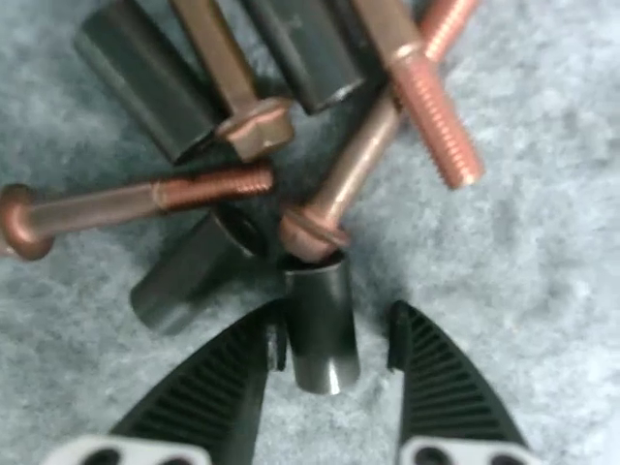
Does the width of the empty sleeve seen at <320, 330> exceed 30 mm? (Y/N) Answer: N
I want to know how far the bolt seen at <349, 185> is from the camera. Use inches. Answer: From the viewpoint of this photo, the bolt seen at <349, 185> is 3.8 in away.
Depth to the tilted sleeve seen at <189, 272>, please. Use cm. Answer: The camera sees the tilted sleeve seen at <189, 272> at a depth of 10.0 cm.
